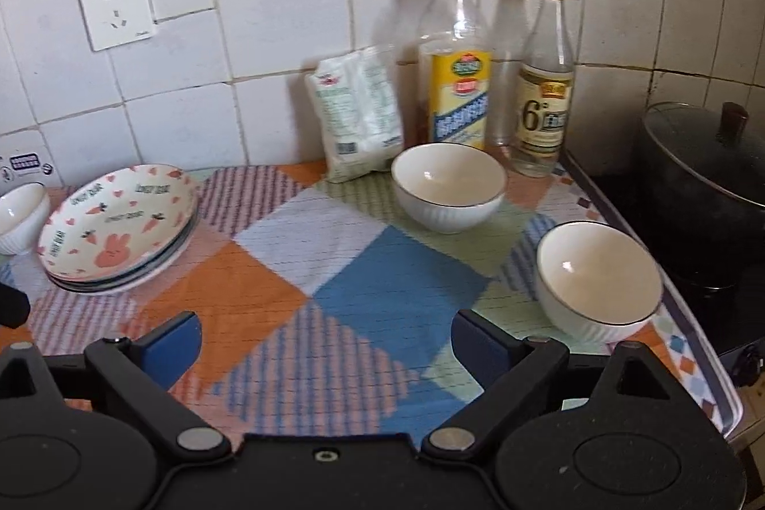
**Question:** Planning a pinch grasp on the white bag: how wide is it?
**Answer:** 0.093 m

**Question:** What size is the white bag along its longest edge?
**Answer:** 0.139 m

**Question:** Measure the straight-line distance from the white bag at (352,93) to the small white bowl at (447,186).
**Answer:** 0.149 m

